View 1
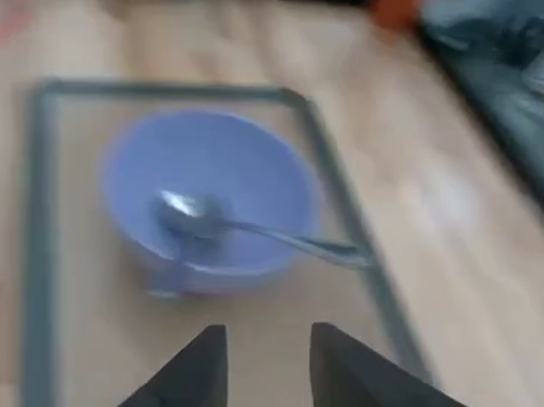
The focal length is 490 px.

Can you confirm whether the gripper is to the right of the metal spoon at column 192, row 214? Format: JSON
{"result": true}
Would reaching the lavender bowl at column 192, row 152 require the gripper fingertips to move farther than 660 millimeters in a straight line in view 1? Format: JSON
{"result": false}
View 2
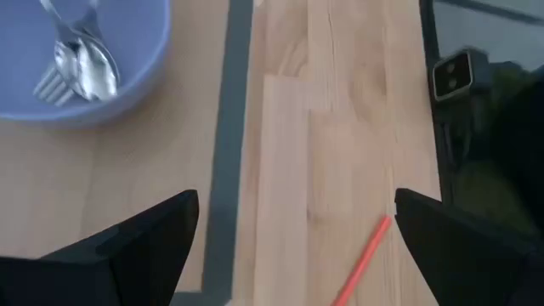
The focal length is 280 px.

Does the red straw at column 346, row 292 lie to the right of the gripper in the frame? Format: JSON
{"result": true}
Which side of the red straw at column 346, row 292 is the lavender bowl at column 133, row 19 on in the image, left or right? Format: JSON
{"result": "left"}
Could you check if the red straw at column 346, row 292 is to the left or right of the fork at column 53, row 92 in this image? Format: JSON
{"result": "right"}
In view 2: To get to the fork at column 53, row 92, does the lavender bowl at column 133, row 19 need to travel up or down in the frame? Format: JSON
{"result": "down"}
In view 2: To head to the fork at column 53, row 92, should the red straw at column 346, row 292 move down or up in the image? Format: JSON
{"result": "up"}
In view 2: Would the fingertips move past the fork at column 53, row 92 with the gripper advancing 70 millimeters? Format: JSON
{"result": false}
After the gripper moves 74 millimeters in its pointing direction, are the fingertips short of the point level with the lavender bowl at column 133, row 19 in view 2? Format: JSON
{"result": true}
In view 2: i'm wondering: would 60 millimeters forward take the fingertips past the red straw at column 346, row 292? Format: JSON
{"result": false}
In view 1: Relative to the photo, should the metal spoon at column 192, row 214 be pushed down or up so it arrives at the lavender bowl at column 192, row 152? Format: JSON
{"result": "up"}
